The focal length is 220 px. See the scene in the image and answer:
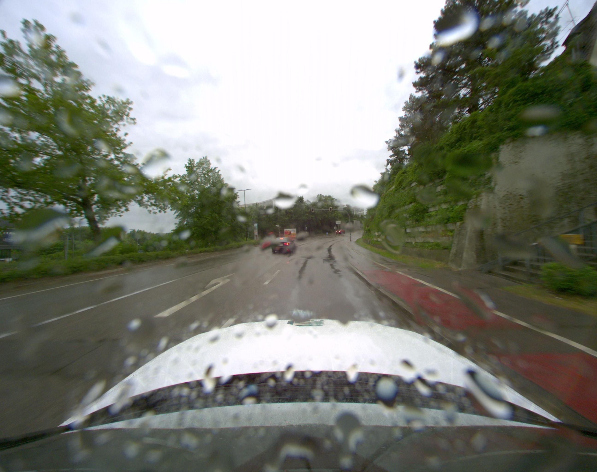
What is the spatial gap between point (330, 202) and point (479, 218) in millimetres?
70224

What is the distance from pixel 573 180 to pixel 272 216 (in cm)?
6165

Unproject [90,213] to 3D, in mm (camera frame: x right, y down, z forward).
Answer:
(-11212, -1098, 11785)

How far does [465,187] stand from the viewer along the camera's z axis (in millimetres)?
10028

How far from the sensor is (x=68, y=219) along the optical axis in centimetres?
1279

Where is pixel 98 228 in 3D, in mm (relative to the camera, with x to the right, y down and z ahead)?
(-10998, -356, 12005)

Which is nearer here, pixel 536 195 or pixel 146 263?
pixel 536 195

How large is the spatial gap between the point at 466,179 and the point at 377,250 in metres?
8.58

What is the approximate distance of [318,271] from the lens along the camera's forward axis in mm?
9788

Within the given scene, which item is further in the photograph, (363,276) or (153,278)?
(153,278)

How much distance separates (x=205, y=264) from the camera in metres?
12.3

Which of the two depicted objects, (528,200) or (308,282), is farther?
(528,200)

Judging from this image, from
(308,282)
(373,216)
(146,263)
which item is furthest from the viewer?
(373,216)

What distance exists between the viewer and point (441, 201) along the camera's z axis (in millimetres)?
11331

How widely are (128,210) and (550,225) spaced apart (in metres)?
20.4

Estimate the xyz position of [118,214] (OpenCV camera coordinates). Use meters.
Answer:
(-12.04, -1.29, 14.61)

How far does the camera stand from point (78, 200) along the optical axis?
11546mm

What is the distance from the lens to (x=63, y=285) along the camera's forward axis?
7370 mm

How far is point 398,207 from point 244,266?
42.0ft

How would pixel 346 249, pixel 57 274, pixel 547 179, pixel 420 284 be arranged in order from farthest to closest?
pixel 346 249, pixel 57 274, pixel 547 179, pixel 420 284

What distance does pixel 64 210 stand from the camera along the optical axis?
1234 centimetres

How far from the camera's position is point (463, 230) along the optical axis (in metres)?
8.82

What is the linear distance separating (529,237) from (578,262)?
12.8 ft
